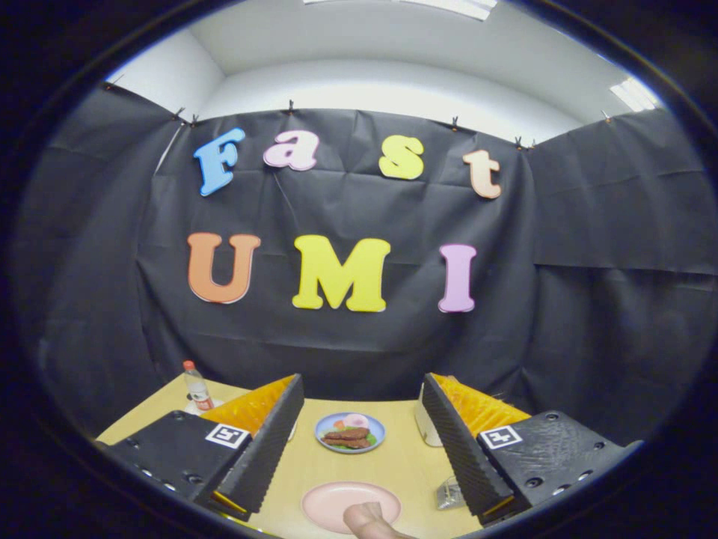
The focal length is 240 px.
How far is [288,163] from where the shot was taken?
34.09 inches

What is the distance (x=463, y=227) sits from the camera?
3.026 ft

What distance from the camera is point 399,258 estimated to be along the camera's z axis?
2.908 ft

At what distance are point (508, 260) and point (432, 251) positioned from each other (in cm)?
36.8

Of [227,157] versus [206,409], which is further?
[227,157]

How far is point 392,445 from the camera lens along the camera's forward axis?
1.600 ft

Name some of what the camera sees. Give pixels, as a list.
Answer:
- pink plate [335, 501]
- wire cutlery holder [447, 493]

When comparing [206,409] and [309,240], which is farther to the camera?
[309,240]

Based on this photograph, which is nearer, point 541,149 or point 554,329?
point 554,329

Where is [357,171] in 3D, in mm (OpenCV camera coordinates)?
(-12, -450, 890)

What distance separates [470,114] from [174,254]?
1671mm

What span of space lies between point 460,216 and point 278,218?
728 mm

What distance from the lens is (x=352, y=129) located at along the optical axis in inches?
35.34

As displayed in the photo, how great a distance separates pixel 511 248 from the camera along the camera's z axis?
90.6 cm

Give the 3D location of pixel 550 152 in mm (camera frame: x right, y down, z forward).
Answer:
(934, -686, 757)

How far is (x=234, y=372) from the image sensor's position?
30.86 inches

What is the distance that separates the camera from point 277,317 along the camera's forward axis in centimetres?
82.4

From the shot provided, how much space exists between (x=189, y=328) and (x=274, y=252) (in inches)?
20.46
